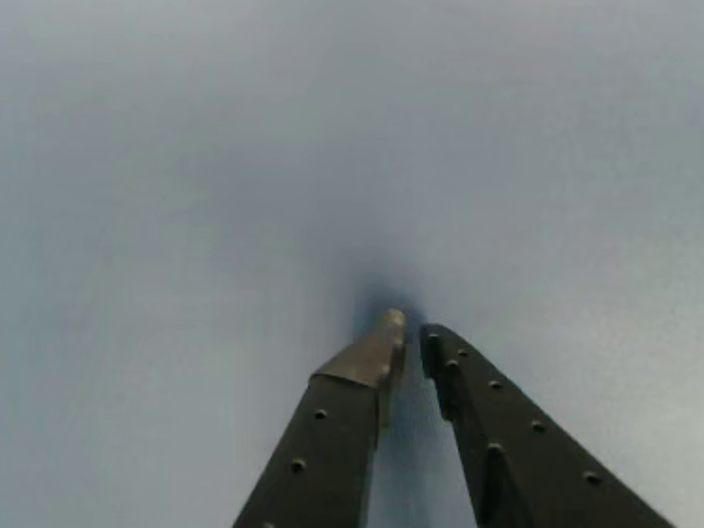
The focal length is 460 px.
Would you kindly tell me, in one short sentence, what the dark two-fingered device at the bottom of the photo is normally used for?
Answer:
It is normally used for grasping and holding objects.
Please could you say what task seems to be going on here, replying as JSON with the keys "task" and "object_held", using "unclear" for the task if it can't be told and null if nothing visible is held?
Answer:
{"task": "unclear", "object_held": null}
depth from camera for the surface at [577, 421]
I need it in cm. Digits only.
Answer:
13.0
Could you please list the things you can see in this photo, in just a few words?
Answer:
Two dark gripper fingers, plain pale blue-grey surface
Camera distance of the blue-grey table near [316, 23]? I need it in cm. Digits only.
Answer:
12.0
